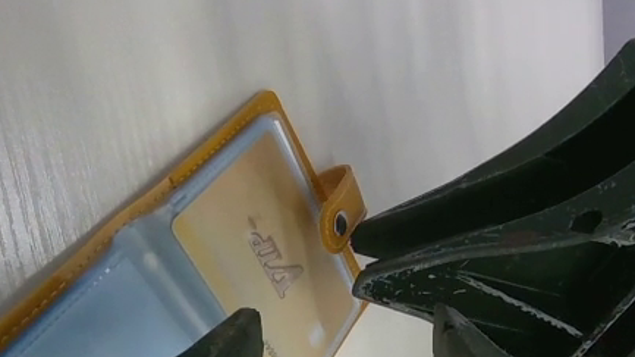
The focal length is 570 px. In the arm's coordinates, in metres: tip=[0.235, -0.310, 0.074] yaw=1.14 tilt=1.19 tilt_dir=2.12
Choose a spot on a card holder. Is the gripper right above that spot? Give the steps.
Card holder: pixel (241, 228)
Where the gripper would land: (211, 310)
Error right in the picture: about 0.011 m
Error up in the picture: about 0.026 m
Picture right, in the arm's axes = (cos(yaw), sin(yaw)) = (cos(1.14), sin(1.14)) = (0.418, 0.909)
Picture up, in the arm's axes = (-sin(yaw), cos(yaw)) = (-0.909, 0.418)
Move = error right * picture right + error up * picture up = 0.011 * (0.418, 0.909) + 0.026 * (-0.909, 0.418) = (-0.019, 0.021) m
Goal = tip + move = (0.235, -0.310) + (-0.019, 0.021) = (0.216, -0.289) m
Distance to move = sqrt((-0.019)^2 + 0.021^2) = 0.028 m
Lined up (within 0.02 m)? 0.028 >= 0.02, so no
